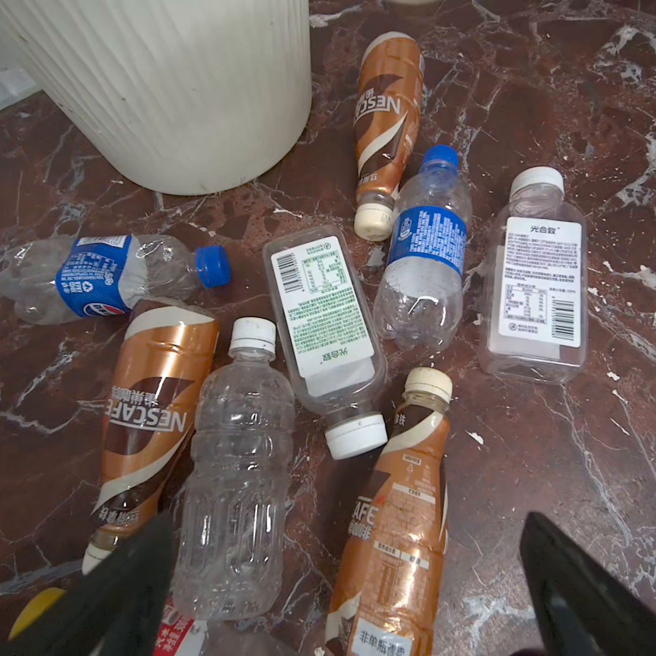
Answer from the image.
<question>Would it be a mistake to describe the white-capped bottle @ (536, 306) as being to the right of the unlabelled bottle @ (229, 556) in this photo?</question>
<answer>No</answer>
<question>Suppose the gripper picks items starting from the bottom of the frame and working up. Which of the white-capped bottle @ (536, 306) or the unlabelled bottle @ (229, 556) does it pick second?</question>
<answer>The white-capped bottle</answer>
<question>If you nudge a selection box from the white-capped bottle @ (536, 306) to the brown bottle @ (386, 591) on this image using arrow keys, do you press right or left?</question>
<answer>Left</answer>
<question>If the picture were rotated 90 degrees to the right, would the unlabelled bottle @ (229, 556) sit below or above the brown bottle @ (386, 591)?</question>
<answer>Above</answer>
